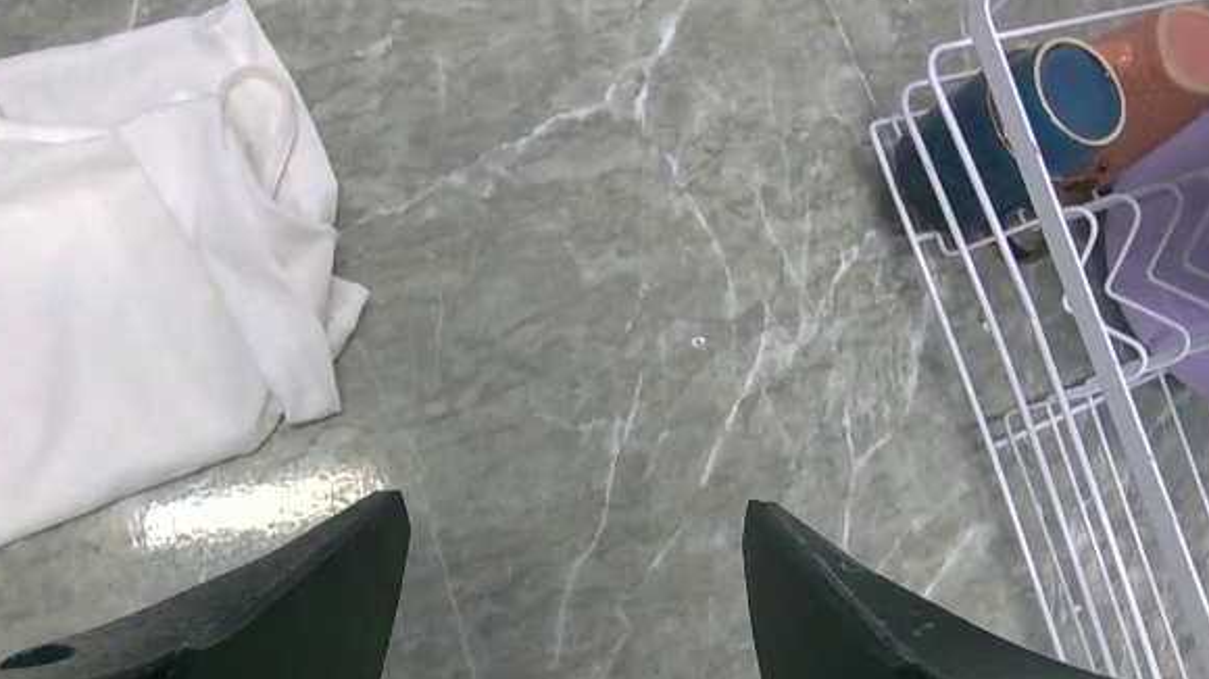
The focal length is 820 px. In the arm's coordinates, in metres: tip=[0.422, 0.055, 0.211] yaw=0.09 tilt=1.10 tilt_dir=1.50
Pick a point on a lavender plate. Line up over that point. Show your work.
Lavender plate: at (1195, 271)
Where the gripper would land: (445, 552)
Offset right in the picture ≈ 0.353 m
Offset up in the picture ≈ 0.145 m
Picture right, in the arm's axes = (cos(yaw), sin(yaw)) = (cos(0.09), sin(0.09)) = (0.996, 0.090)
Picture up, in the arm's axes = (-sin(yaw), cos(yaw)) = (-0.090, 0.996)
Move = offset right × picture right + offset up × picture up = 0.353 × (0.996, 0.090) + 0.145 × (-0.090, 0.996) = (0.339, 0.176) m
New position = tip + move = (0.422, 0.055) + (0.339, 0.176) = (0.761, 0.231) m
Distance to move = √(0.339² + 0.176²) = 0.382 m
Already lined up (within 0.02 m)? 0.382 ≥ 0.02, so no
